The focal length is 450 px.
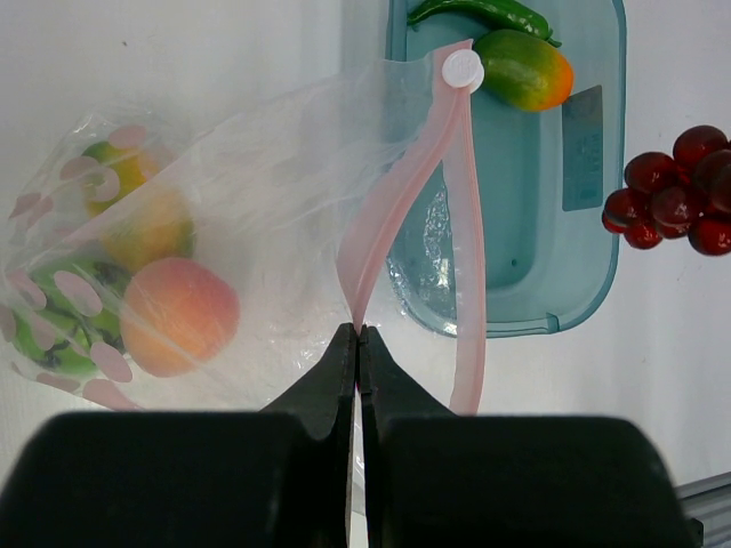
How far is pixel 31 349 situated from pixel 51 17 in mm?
259

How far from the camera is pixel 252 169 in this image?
0.40 metres

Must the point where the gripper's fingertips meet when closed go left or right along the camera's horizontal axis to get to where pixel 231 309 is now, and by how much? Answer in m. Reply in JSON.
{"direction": "left", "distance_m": 0.105}

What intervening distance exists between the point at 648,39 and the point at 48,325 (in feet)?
2.36

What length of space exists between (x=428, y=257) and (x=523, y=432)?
40.7 cm

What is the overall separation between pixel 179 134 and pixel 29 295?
0.17 meters

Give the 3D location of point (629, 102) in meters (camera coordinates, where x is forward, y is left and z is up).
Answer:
(0.551, -0.329, 0.220)

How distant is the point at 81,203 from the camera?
0.34 m

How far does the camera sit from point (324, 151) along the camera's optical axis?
1.401 feet

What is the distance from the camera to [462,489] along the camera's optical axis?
0.03 meters

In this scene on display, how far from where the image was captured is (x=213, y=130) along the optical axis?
390mm

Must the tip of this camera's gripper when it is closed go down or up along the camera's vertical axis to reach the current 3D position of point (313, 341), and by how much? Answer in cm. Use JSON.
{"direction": "down", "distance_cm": 4.2}

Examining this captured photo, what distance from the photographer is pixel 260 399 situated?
411 mm

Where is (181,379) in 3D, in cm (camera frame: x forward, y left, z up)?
(37.8, 15.9, -8.7)

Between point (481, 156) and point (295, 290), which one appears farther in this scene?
point (481, 156)

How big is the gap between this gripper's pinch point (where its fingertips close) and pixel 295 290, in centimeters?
27.3

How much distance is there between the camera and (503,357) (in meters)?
0.51

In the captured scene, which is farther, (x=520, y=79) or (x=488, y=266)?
(x=488, y=266)

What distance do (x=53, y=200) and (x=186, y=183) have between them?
100 mm

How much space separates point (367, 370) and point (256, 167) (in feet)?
1.12

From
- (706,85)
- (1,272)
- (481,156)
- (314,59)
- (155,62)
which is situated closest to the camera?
(1,272)

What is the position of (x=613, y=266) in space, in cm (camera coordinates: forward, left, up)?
(44.8, -25.0, 1.2)

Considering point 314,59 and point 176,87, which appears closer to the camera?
point 176,87

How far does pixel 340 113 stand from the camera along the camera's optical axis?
430 millimetres

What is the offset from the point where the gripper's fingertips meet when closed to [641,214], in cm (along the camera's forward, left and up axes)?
(8.0, -14.4, 5.3)

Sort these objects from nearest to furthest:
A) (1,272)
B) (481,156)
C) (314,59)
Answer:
(1,272) → (314,59) → (481,156)

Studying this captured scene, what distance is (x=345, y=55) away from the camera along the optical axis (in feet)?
1.40
